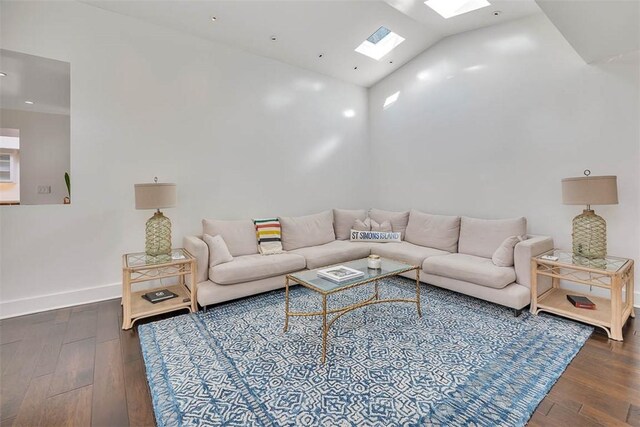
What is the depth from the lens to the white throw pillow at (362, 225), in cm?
453.1
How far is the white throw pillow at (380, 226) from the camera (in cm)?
447.3
